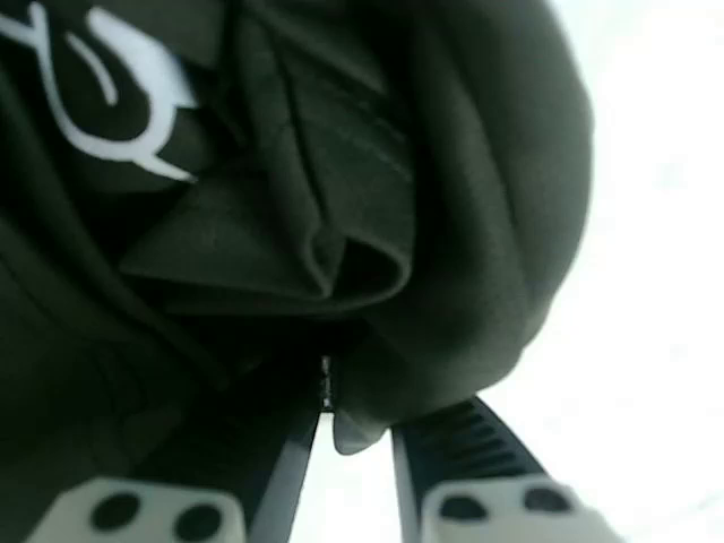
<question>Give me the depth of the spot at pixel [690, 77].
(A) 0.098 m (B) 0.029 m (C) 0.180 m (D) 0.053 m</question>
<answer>A</answer>
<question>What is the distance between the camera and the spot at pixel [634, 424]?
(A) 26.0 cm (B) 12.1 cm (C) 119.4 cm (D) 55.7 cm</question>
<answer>B</answer>
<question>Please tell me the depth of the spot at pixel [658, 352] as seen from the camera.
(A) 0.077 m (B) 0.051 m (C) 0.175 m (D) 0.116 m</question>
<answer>D</answer>
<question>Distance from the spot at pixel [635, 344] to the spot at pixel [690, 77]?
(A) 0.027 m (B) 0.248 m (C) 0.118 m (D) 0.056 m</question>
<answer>D</answer>
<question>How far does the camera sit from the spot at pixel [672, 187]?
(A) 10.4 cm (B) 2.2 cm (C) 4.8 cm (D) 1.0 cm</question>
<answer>A</answer>
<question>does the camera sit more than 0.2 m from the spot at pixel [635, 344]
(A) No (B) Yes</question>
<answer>A</answer>
